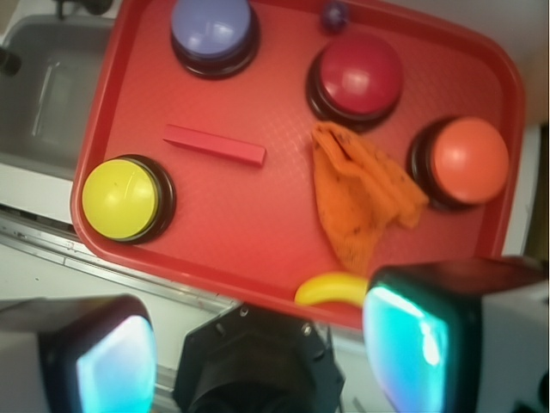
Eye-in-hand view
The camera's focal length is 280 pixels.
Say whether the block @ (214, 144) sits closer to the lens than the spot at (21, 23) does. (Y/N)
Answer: Y
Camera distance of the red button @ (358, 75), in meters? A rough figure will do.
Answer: About 0.23 m
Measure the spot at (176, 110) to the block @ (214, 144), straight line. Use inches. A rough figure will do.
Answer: About 3 in
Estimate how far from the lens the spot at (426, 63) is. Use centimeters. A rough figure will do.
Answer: About 26 cm
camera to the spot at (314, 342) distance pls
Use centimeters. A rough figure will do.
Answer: About 26 cm
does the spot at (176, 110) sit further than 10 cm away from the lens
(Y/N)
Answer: Y
